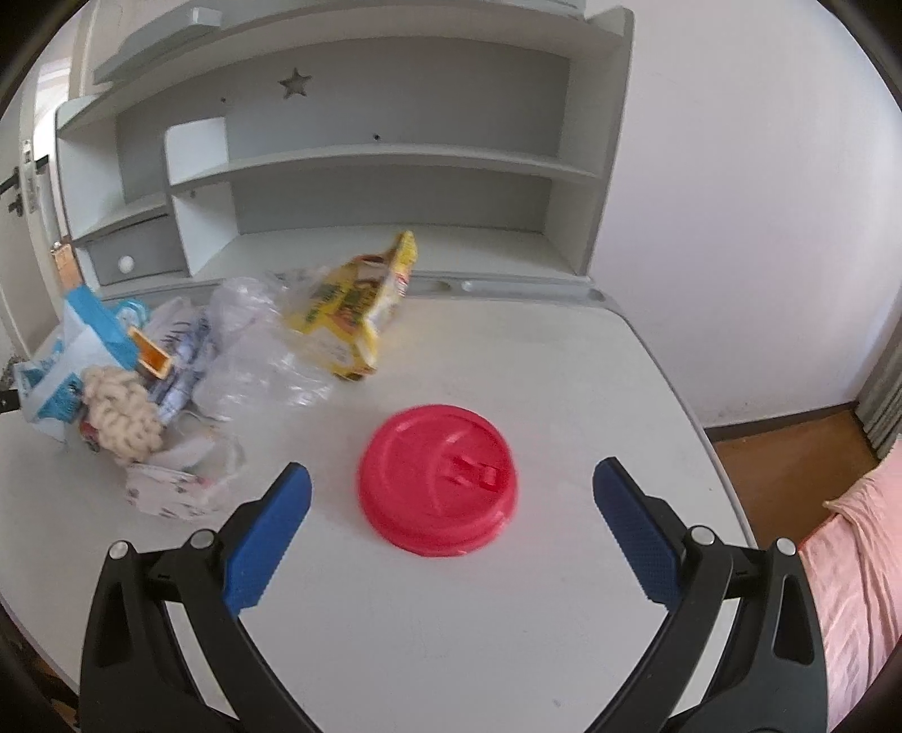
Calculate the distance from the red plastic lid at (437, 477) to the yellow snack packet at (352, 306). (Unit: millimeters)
approx 168 mm

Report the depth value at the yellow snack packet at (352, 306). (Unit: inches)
The yellow snack packet at (352, 306) sits about 10.8 in away.

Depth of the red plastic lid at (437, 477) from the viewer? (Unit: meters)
About 0.166 m.

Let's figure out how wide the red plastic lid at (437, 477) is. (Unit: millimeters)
The red plastic lid at (437, 477): about 78 mm.

